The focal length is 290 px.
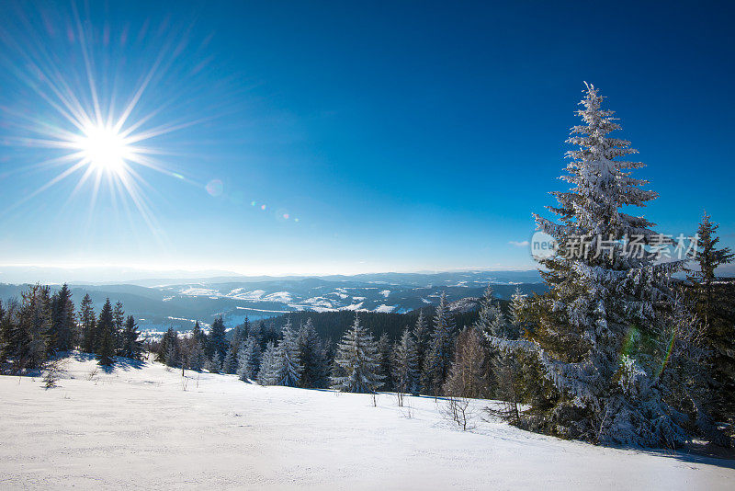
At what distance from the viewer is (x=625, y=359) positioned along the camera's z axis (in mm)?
8164

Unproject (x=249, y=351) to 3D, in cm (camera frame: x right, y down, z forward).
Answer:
(-1729, 1554, 4309)

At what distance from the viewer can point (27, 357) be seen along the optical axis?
2239cm

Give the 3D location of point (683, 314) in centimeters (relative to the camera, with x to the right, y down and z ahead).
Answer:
(977, 212, 911)

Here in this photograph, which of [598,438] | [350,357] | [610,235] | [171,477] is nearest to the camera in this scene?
[171,477]

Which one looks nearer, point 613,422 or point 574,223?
point 613,422

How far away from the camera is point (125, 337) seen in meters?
51.4

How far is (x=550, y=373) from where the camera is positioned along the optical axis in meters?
8.52

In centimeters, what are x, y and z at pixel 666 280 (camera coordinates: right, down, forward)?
(867, 103, 853)

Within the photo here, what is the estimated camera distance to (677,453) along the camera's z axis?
7.12 m

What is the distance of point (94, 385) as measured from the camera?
10062mm

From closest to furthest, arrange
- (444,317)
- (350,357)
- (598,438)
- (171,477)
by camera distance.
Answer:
(171,477), (598,438), (350,357), (444,317)

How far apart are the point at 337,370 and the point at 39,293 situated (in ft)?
124

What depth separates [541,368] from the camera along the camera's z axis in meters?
9.23

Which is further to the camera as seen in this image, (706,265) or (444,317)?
(444,317)

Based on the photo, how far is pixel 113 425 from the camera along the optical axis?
192 inches

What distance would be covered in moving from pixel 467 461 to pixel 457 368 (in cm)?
2857

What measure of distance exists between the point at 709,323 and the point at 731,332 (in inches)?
29.8

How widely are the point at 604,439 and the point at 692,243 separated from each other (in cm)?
593

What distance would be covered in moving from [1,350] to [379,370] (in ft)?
105

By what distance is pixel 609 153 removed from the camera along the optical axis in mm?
9461

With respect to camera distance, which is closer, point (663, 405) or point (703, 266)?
point (663, 405)

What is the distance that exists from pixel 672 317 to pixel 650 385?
2.50 metres
